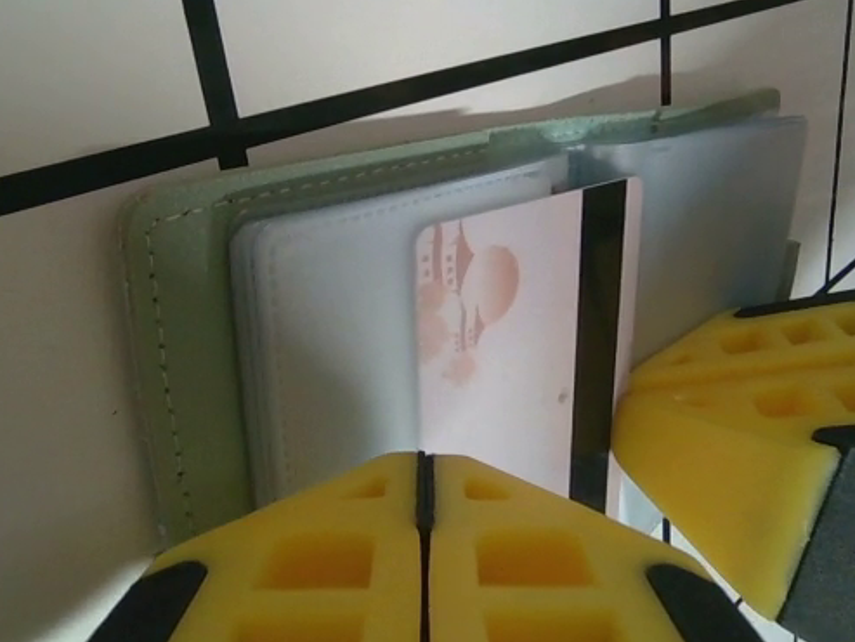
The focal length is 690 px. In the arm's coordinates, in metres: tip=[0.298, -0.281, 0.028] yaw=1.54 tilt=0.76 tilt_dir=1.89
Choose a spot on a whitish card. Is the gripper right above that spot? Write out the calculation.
Whitish card: at (507, 340)
Spot straight below the gripper: (384, 461)
Offset right in the picture ~ 0.025 m
Offset up in the picture ~ 0.013 m
Picture right, in the arm's axes = (cos(yaw), sin(yaw)) = (cos(1.54), sin(1.54)) = (0.031, 1.000)
Picture up, in the arm's axes = (-sin(yaw), cos(yaw)) = (-1.000, 0.031)
Move = offset right * picture right + offset up * picture up = 0.025 * (0.031, 1.000) + 0.013 * (-1.000, 0.031) = (-0.012, 0.025) m
New position = tip + move = (0.298, -0.281) + (-0.012, 0.025) = (0.286, -0.256) m
Length of the move = sqrt((-0.012)**2 + 0.025**2) = 0.028 m
Lined up (within 0.02 m)? 0.028 >= 0.02, so no
